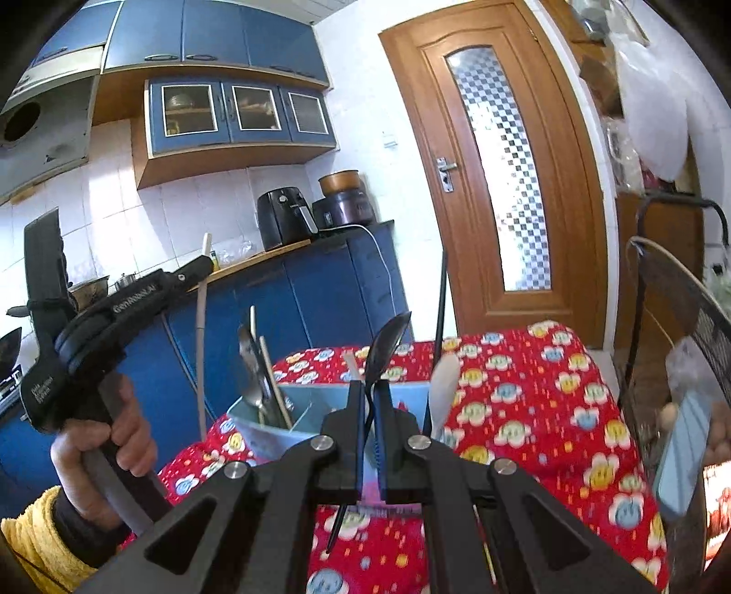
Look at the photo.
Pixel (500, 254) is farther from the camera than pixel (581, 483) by 1.08 m.
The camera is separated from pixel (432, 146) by 1.18 m.
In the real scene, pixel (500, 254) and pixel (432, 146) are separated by 0.63 m, point to point.
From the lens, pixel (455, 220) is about 1.29 m away.
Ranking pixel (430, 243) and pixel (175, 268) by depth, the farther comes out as pixel (430, 243).
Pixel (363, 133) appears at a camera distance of 1.35 m.
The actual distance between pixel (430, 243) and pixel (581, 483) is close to 1.41 m.
